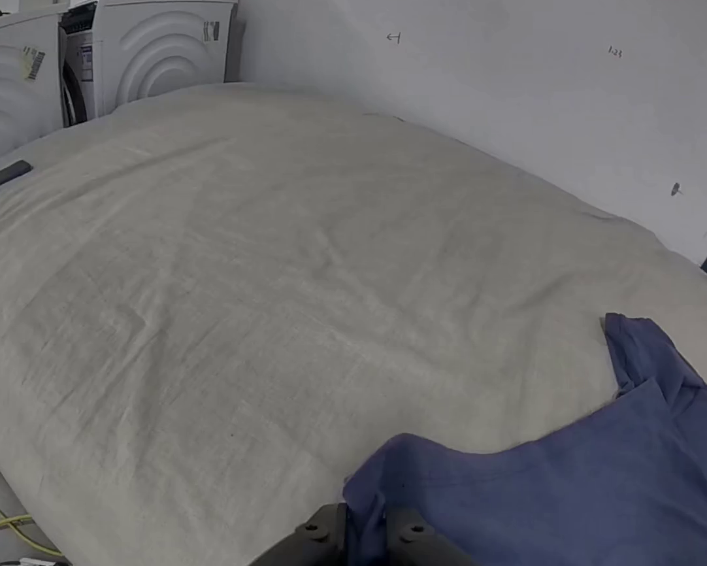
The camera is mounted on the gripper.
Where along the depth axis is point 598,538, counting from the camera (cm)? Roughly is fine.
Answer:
19 cm
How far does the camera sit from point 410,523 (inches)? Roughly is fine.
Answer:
3 in
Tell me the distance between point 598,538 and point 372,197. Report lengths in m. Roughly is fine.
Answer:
0.49 m
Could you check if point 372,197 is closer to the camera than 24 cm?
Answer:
no
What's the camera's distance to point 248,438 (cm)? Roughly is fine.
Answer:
22 cm
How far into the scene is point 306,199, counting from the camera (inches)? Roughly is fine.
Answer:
19 in
